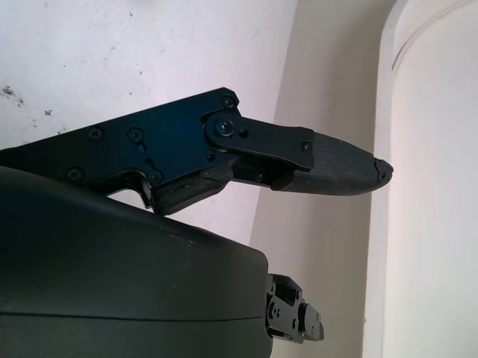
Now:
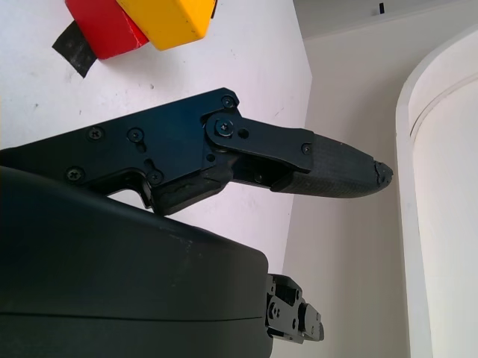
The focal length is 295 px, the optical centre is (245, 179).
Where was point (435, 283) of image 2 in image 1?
[398, 204]
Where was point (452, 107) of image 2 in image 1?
[439, 34]
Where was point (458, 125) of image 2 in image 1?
[442, 54]
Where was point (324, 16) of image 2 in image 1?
out of view
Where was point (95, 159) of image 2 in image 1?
on the gripper
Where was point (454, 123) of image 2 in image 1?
[438, 52]
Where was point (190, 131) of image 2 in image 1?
on the gripper
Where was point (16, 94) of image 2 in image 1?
out of view
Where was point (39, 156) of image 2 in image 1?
on the gripper
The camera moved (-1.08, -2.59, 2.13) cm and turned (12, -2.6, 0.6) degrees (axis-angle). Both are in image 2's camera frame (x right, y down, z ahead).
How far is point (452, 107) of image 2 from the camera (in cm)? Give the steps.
In image 1: (439, 34)
Lens distortion: small
Without the rotation = (439, 34) rotated by (-12, 2.6, -0.6) degrees = (442, 99)
Parallax in x = 442 - 452 = -10 px
Pixels from centre = 442 - 245 = 197 px
Depth = (focal length * move right - pixels from centre * move ahead) / parallax = (295 * (-1.08) - 197 * 2.13) / (-10) = (-318.6 - 419.61) / (-10) = -738.21 / (-10) = 73.8 cm
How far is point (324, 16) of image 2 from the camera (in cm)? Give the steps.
In image 1: out of view, so can't triangulate
Estimated depth ≈ 107.1 cm
